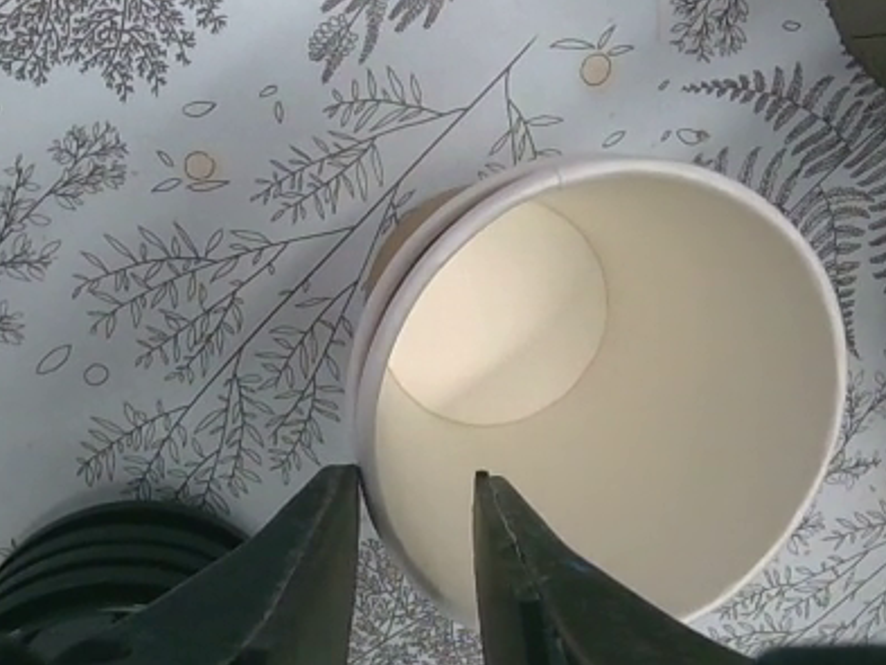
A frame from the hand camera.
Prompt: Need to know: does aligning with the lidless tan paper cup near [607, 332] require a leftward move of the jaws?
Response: no

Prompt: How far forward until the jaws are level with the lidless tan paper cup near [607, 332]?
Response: That'd be 3.2 in.

